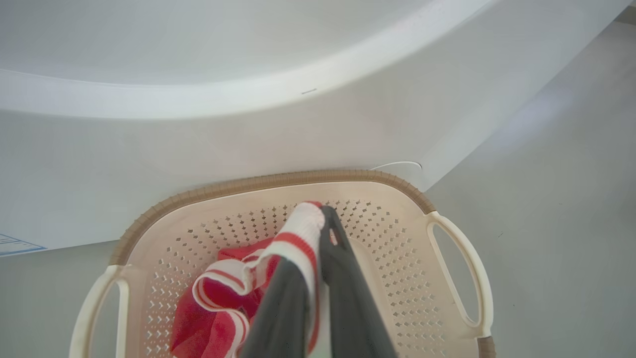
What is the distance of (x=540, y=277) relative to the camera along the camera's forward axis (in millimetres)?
410

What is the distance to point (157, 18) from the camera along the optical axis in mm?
136

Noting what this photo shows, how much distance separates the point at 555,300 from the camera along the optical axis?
39.7 centimetres

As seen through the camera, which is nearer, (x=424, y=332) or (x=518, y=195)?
(x=424, y=332)

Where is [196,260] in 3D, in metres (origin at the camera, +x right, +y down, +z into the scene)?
(-0.130, 0.074, 0.257)

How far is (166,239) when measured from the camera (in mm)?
220

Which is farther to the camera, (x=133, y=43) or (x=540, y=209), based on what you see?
(x=540, y=209)

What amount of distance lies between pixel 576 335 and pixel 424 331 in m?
0.357

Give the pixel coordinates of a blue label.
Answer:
[14, 244]

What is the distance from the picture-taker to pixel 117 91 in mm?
165

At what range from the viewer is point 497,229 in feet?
1.421

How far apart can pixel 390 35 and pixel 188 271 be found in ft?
0.912

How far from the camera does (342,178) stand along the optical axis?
27.6cm

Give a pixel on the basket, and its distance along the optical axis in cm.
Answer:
[278,179], 26.0 cm

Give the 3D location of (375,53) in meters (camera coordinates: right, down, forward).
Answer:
(0.039, -0.094, 0.164)

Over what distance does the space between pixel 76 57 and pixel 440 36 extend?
230mm

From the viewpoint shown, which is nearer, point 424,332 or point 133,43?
point 133,43

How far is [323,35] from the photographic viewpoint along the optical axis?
157 mm

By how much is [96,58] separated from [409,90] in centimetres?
21.3
